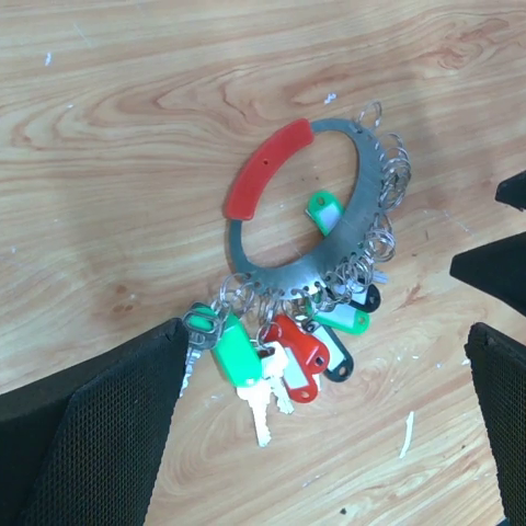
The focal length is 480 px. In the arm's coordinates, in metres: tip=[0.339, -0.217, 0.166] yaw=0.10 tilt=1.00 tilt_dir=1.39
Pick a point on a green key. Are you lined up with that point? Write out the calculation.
Green key: pixel (232, 351)
Going straight down, the gripper lands at: (228, 310)
Error right in the picture ≈ 0.003 m
Error up in the picture ≈ -0.024 m
Picture right, in the arm's axes = (cos(yaw), sin(yaw)) = (cos(0.10), sin(0.10)) = (0.995, 0.100)
Picture up, in the arm's axes = (-sin(yaw), cos(yaw)) = (-0.100, 0.995)
Move = error right × picture right + error up × picture up = 0.003 × (0.995, 0.100) + (-0.024) × (-0.100, 0.995) = (0.005, -0.024) m
Goal = tip + move = (0.339, -0.217) + (0.005, -0.024) = (0.344, -0.241) m
Distance to move = √(0.005² + (-0.024)²) = 0.025 m
Lined up (within 0.02 m)? 0.025 ≥ 0.02, so no
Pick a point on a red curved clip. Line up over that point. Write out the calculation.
Red curved clip: pixel (290, 139)
Going straight down, the gripper lands at: (228, 310)
Error right in the picture ≈ 0.035 m
Error up in the picture ≈ 0.109 m
Picture right, in the arm's axes = (cos(yaw), sin(yaw)) = (cos(0.10), sin(0.10)) = (0.995, 0.100)
Picture up, in the arm's axes = (-sin(yaw), cos(yaw)) = (-0.100, 0.995)
Move = error right × picture right + error up × picture up = 0.035 × (0.995, 0.100) + 0.109 × (-0.100, 0.995) = (0.024, 0.112) m
Goal = tip + move = (0.339, -0.217) + (0.024, 0.112) = (0.363, -0.105) m
Distance to move = √(0.024² + 0.112²) = 0.115 m
Lined up before moving (within 0.02 m)? 0.115 ≥ 0.02, so no
